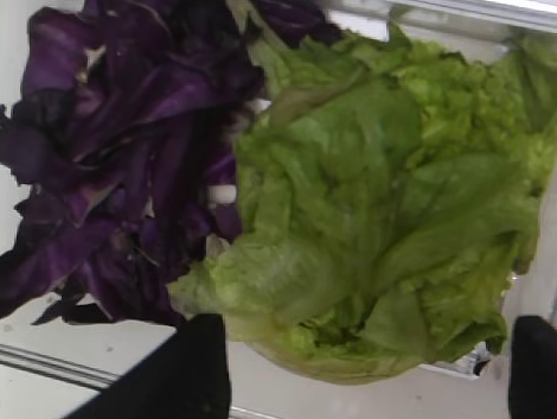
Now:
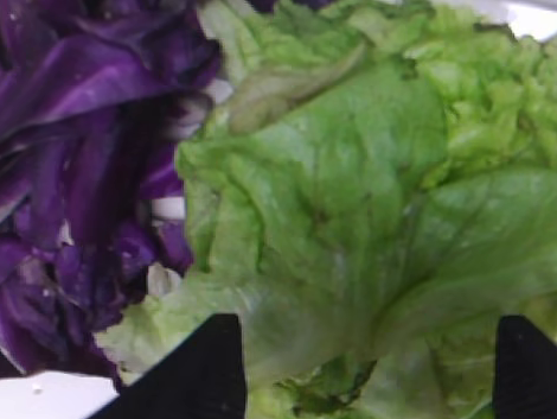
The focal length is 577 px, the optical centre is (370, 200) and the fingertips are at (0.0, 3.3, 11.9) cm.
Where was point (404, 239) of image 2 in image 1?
[393, 204]
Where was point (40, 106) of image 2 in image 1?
[142, 111]
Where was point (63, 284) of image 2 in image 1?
[144, 248]
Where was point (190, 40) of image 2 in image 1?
[242, 68]
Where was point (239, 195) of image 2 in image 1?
[278, 169]
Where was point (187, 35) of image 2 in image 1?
[240, 64]
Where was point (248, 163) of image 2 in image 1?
[283, 146]
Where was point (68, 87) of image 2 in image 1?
[161, 98]
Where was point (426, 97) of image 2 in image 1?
[405, 102]
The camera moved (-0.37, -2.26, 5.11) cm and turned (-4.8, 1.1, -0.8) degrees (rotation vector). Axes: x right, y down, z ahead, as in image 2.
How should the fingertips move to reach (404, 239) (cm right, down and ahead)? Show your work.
In image 1: (393, 204)
Lens distortion: small
With the camera's turn undone = (393, 204) rotated by (4.8, -1.1, 0.8) degrees = (382, 156)
Shift in y = 156 − 239 = -83 px
Pixels from centre = 156 − 200 = -44 px
Depth = (focal length × move down − pixels from centre × move ahead) / shift = (577 × (-2.26) − (-44) × 5.11) / (-83) = (-1304.02 − (-224.84)) / (-83) = -1079.18 / (-83) = 13.0 cm
Right of the camera = (x − centre x) × depth / focal length = (404 − 370) × 13.0 / 577 = 0.8 cm
Down from the camera = (y − centre y) × depth / focal length = (239 − 200) × 13.0 / 577 = 0.9 cm
Offset = (right, down, depth) − fingertips = (0.8, 0.9, 13.0) − (0.0, 3.3, 11.9) = (0.8, -2.4, 1.1) cm
Is that point where the fingertips would close? no
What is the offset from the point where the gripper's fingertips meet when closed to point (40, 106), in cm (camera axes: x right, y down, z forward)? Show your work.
In image 1: (142, 111)
Lens distortion: small
With the camera's turn undone = (142, 111) rotated by (4.8, -1.1, 0.8) degrees = (127, 56)
Shift in x = 127 − 40 = 87 px
Pixels from centre = 127 − 370 = -243 px
Depth = (focal length × move right − pixels from centre × move ahead) / shift = (577 × (-0.37) − (-243) × 5.11) / 87 = (-213.49 − (-1241.73)) / 87 = 1028.24 / 87 = 11.8 cm
Right of the camera = (x − centre x) × depth / focal length = (40 − 370) × 11.8 / 577 = -6.7 cm
Down from the camera = (y − centre y) × depth / focal length = (106 − 200) × 11.8 / 577 = -1.9 cm
Offset = (right, down, depth) − fingertips = (-6.7, -1.9, 11.8) − (0.0, 3.3, 11.9) = (-6.7, -5.2, -0.1) cm
Is that point where the fingertips would close? no
